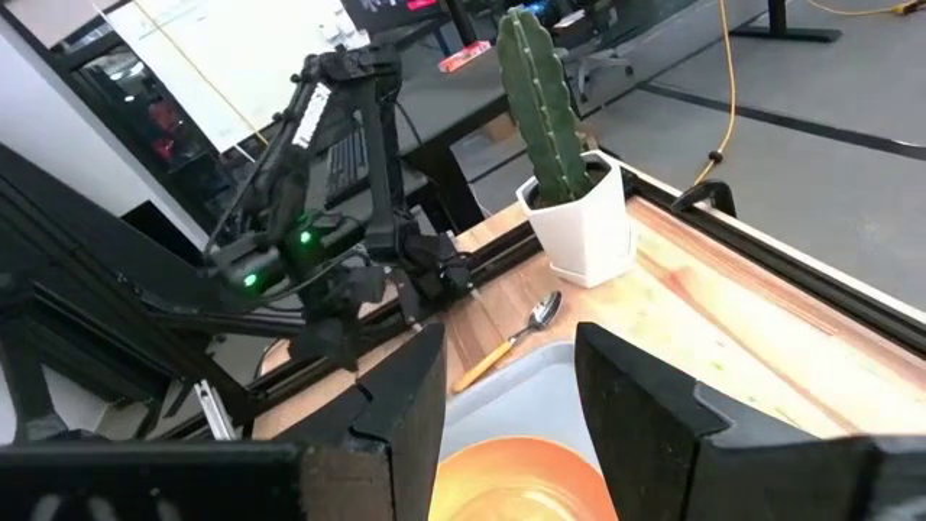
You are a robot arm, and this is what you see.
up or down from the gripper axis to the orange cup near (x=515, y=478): down
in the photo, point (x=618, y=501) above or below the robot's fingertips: below
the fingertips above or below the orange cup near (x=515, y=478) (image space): above
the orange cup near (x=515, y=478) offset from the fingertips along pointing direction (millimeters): 272
